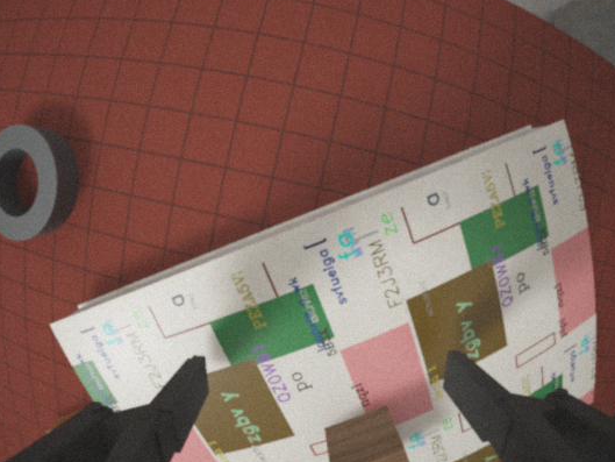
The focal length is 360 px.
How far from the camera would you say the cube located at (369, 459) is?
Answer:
roughly 11 centimeters
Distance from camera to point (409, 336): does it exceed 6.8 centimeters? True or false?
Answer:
true
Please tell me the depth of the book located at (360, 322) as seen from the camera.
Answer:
roughly 13 centimeters
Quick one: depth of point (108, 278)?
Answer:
roughly 15 centimeters
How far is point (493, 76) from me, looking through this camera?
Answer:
roughly 15 centimeters
